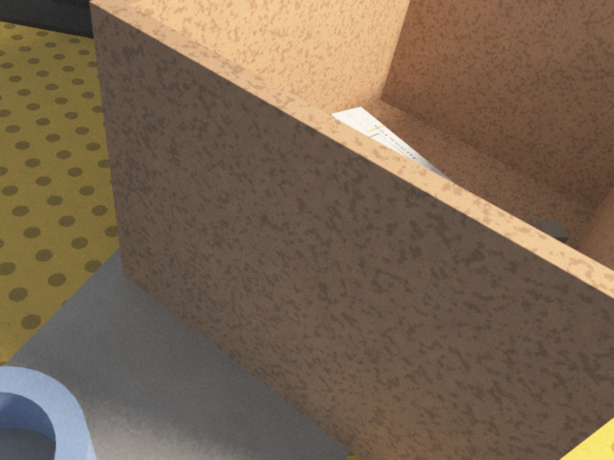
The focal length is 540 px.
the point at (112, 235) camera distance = 456 mm.
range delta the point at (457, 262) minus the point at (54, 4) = -461 mm.
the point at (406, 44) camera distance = 608 mm.
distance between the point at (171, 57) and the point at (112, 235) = 236 mm.
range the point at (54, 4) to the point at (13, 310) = 460 mm.
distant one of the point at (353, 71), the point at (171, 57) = The point at (353, 71).
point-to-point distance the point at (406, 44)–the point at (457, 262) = 447 mm.
